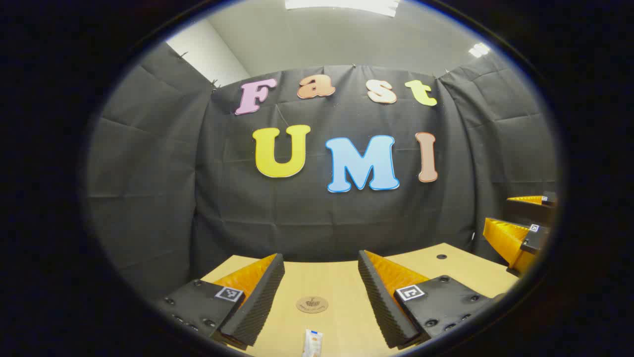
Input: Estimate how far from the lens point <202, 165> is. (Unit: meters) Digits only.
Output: 0.920
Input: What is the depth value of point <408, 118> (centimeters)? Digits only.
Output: 85.9
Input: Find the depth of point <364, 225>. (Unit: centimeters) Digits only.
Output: 85.9
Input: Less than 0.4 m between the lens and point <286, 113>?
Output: no
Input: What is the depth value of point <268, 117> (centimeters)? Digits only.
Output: 93.9
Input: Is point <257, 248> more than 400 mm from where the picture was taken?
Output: yes
